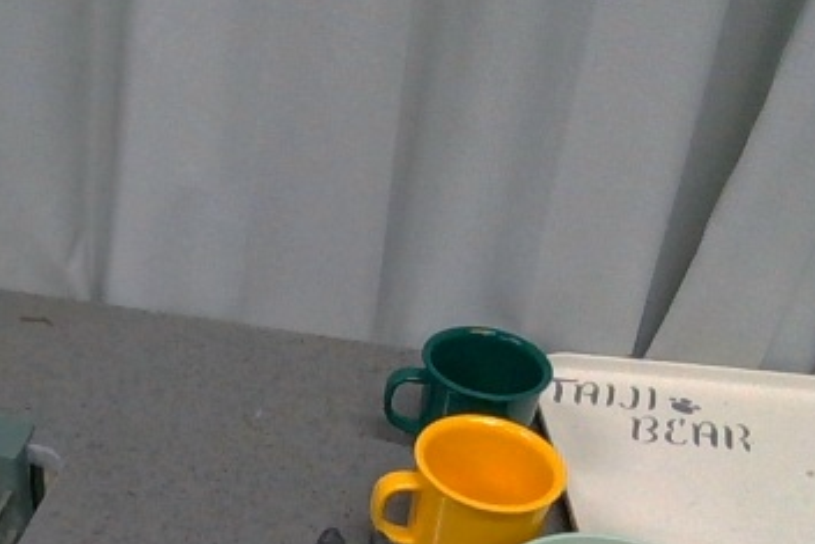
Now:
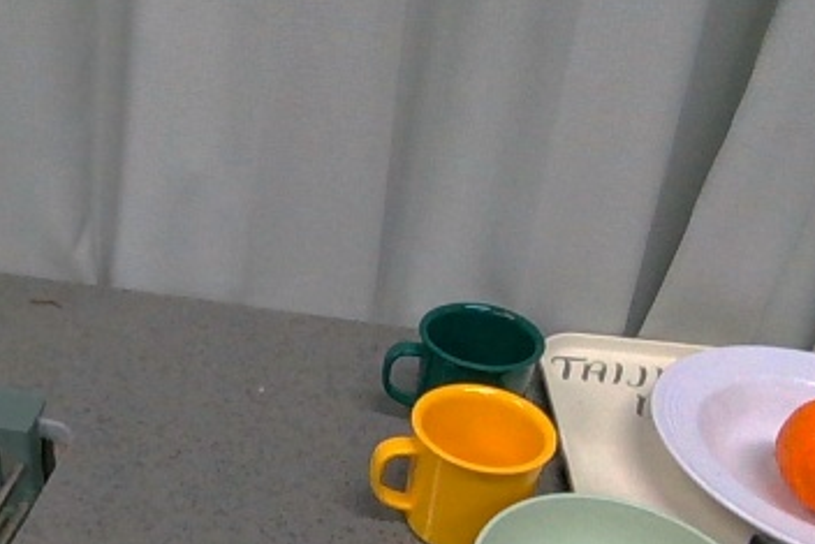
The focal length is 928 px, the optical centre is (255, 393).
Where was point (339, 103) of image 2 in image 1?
[340, 118]
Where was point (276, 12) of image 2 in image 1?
[276, 24]
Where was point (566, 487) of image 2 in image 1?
[571, 523]
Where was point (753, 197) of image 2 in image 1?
[767, 219]
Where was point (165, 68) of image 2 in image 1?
[161, 80]
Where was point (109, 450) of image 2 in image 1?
[101, 478]
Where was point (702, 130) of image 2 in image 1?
[715, 149]
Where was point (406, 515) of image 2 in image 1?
out of view
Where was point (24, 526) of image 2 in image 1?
out of view
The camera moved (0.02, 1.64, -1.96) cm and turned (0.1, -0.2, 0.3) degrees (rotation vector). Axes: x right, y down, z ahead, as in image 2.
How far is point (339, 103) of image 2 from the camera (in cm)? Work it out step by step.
In image 1: (340, 118)
Lens distortion: small
Corrected for the turn = (340, 118) rotated by (-0.1, 0.2, -0.3) degrees = (342, 119)
Shift in y = 119 - 103 = 16 px
Pixels from centre = 119 - 393 = -274 px
Depth = (focal length * move down - pixels from centre * move ahead) / shift = (928 * 1.64 - (-274) * (-1.96)) / 16 = (1521.92 - 537.04) / 16 = 984.88 / 16 = 61.6 cm
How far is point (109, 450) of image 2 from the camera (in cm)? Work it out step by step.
In image 1: (101, 478)
Lens distortion: small
Corrected for the turn = (101, 478) rotated by (-0.1, 0.2, -0.3) degrees = (105, 480)
Shift in y = 480 - 450 = 30 px
Pixels from centre = 480 - 393 = 87 px
Depth = (focal length * move down - pixels from centre * move ahead) / shift = (928 * 1.64 - 87 * (-1.96)) / 30 = (1521.92 - (-170.52)) / 30 = 1692.44 / 30 = 56.4 cm
